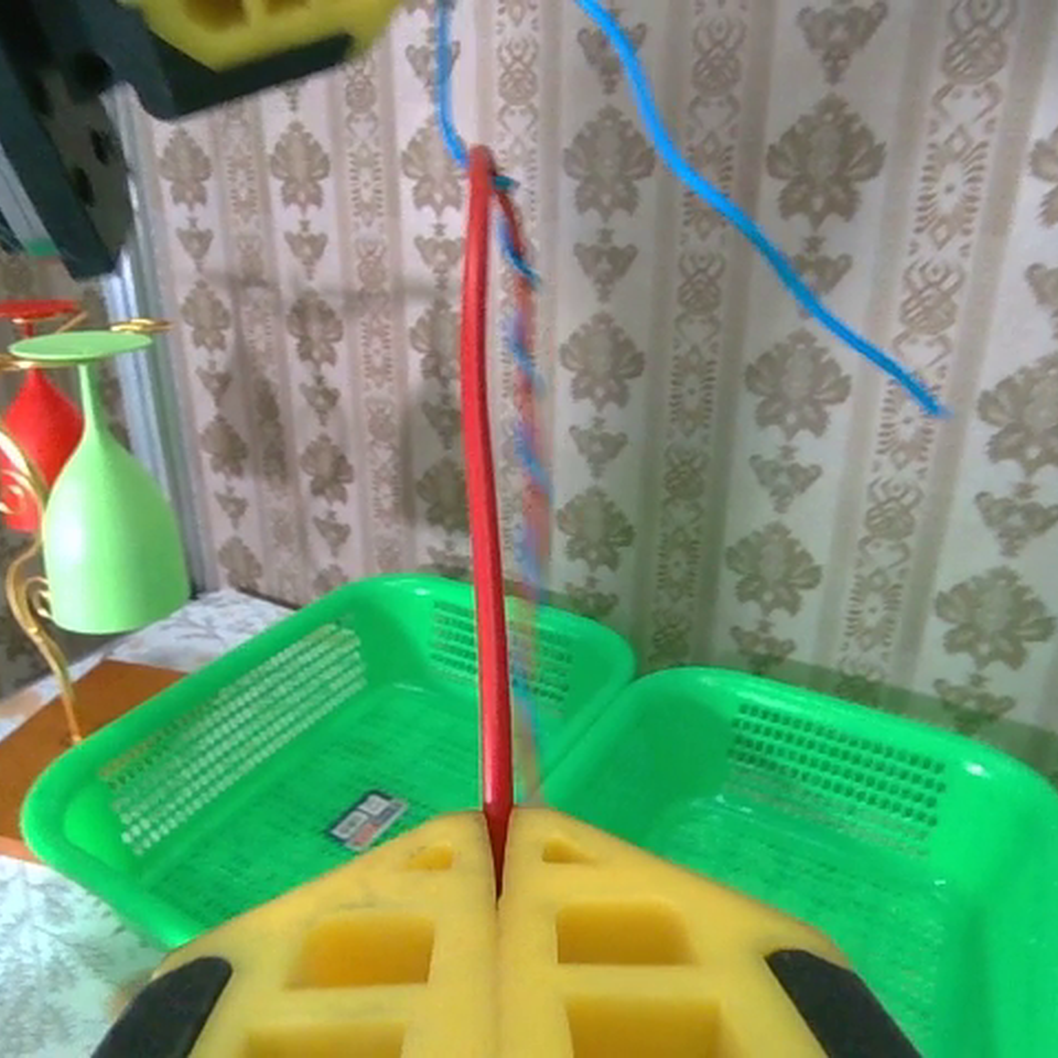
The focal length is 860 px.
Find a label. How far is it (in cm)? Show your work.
Position in the image: (378, 810)
Opposite edges: (344, 843), (389, 798)
Apparent size = sqrt((389 - 344)^2 + (843 - 798)^2) = 64 px
Real size ≈ 4.6 cm
Distance = focal length * real size / apparent size = 860 * 4.6 / 64 = 61.8 cm
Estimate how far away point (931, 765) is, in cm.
53.3
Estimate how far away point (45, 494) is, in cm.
58.7
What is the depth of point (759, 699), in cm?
58.5
